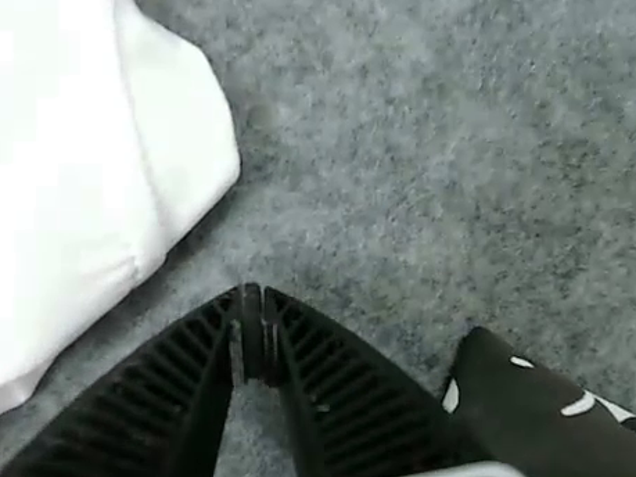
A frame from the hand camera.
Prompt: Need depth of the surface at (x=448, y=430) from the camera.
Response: 9.2 centimeters

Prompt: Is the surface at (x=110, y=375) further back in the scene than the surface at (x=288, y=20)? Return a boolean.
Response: False

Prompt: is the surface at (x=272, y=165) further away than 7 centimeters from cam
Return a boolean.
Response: True

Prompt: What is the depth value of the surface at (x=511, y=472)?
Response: 8.3 centimeters

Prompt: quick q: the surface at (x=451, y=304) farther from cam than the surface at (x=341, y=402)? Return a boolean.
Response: True

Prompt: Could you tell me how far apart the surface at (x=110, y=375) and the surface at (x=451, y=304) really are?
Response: 9.3 centimeters

